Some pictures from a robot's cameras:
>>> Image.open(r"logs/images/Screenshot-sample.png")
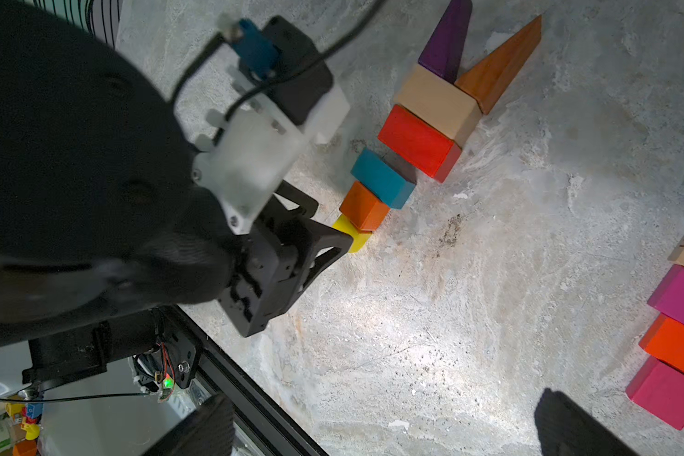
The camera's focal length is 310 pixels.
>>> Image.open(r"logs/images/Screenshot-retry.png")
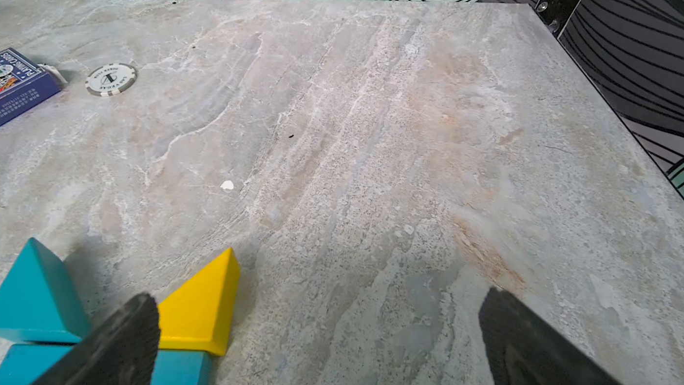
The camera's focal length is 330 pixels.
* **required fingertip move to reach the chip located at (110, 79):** left: 18.2 centimetres, up: 0.9 centimetres and forward: 22.2 centimetres
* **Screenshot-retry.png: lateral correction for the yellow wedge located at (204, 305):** left
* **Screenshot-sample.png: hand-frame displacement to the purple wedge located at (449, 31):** right: 5.0 centimetres, up: 12.6 centimetres and forward: 22.2 centimetres
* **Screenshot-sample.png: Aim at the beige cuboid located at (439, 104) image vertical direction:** up
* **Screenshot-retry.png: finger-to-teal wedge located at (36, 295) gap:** 13.9 centimetres
